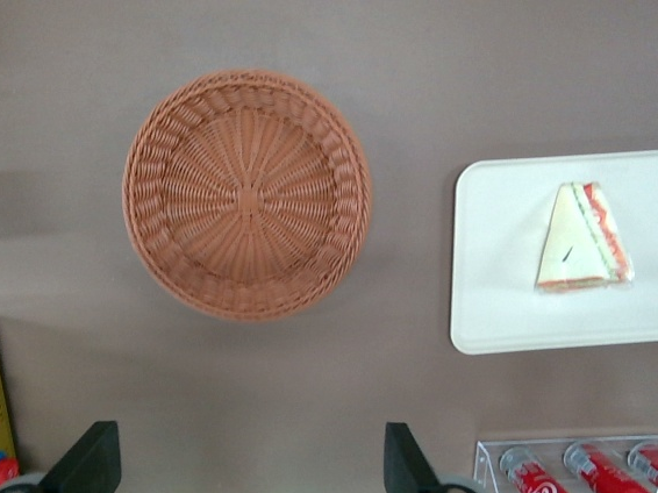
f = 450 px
In this photo, the way the sandwich must go, left or right, to reach the basket at (248, 192) is left.
In image terms, the vertical direction the basket at (248, 192) must move to reach the tray at (496, 266) is down.
If the tray at (496, 266) were picked up and set down at the basket at (248, 192), it would have traveled across the image to the left.
